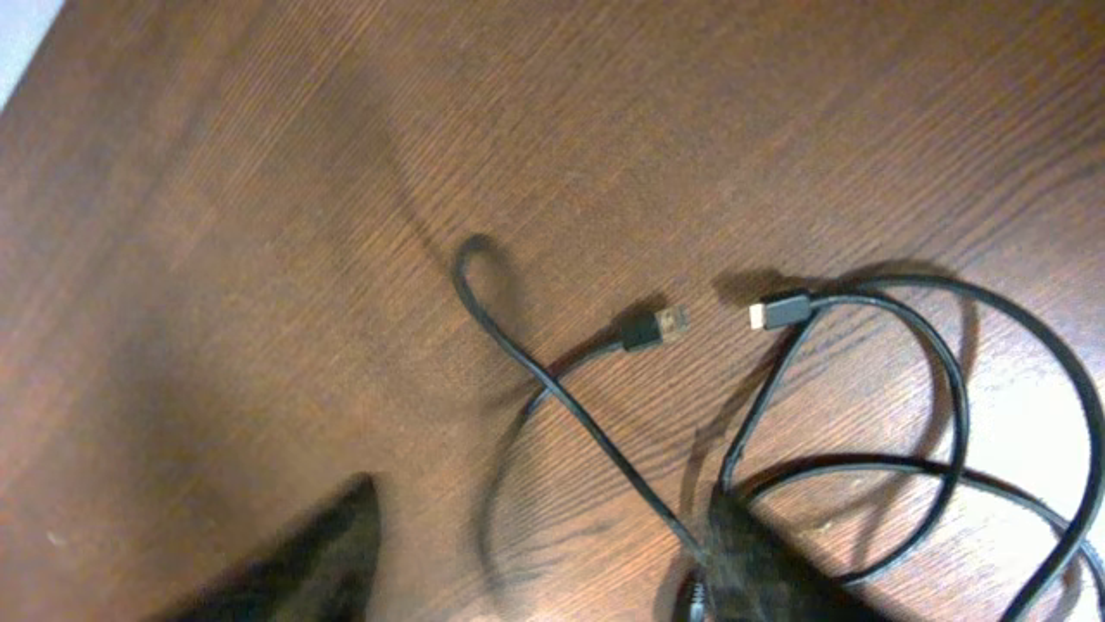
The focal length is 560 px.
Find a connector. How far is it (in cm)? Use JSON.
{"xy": [781, 310], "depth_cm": 25.4}
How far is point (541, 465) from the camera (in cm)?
30.6
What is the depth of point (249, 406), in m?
0.343
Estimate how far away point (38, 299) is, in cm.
36.6
